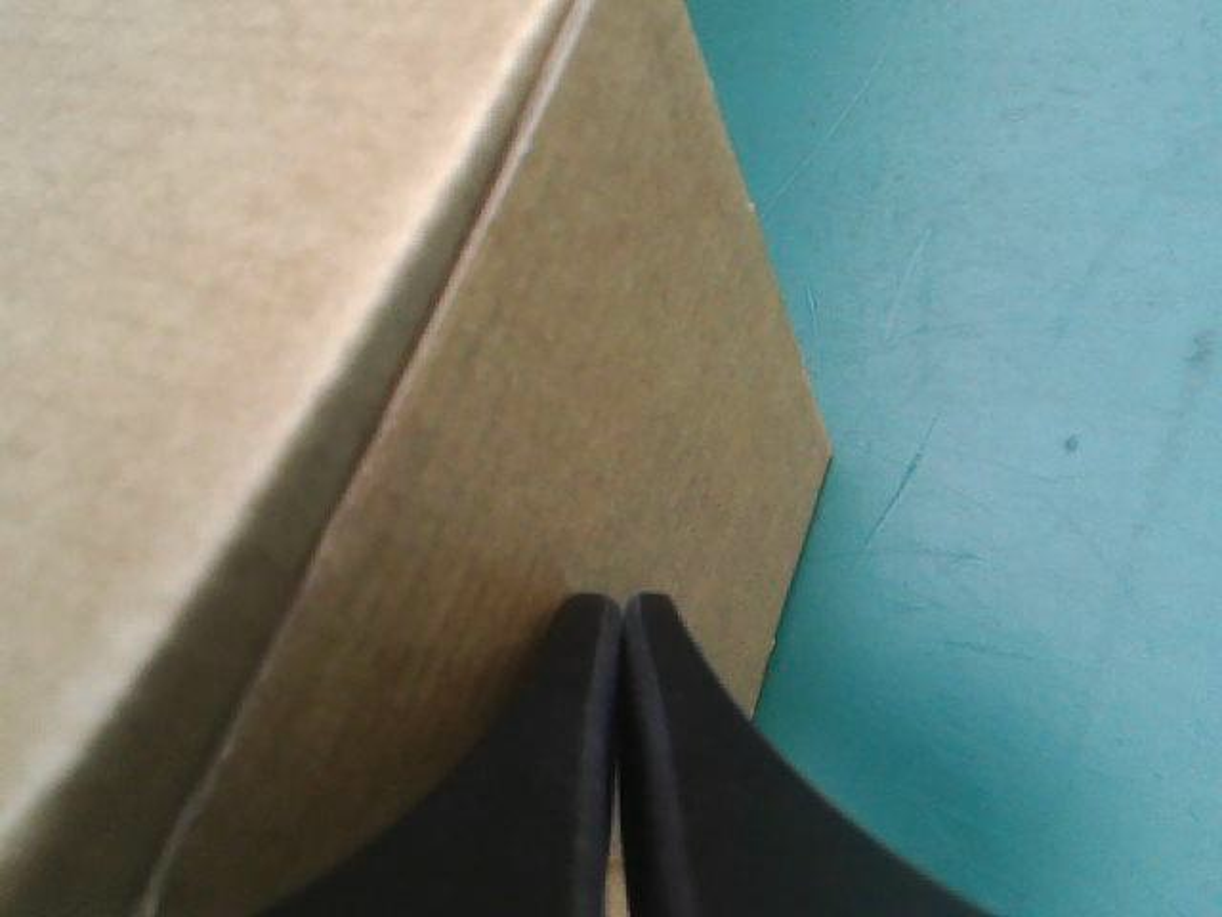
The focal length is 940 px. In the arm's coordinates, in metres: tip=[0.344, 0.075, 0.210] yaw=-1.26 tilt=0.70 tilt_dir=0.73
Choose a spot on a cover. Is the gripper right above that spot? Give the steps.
Cover: pixel (210, 249)
Going straight down, the gripper lands at: (772, 670)
Gap right in the picture: about -0.020 m
Gap up in the picture: about 0.035 m
Picture right, in the arm's axes = (cos(yaw), sin(yaw)) = (cos(-1.26), sin(-1.26)) = (0.306, -0.952)
Picture up, in the arm's axes = (-sin(yaw), cos(yaw)) = (0.952, 0.306)
Move = gap right * picture right + gap up * picture up = -0.020 * (0.306, -0.952) + 0.035 * (0.952, 0.306) = (0.027, 0.030) m
Target = tip + move = (0.344, 0.075) + (0.027, 0.030) = (0.371, 0.105) m
Distance to move = sqrt(0.027^2 + 0.030^2) = 0.040 m
Lined up (within 0.02 m)? 0.040 >= 0.02, so no
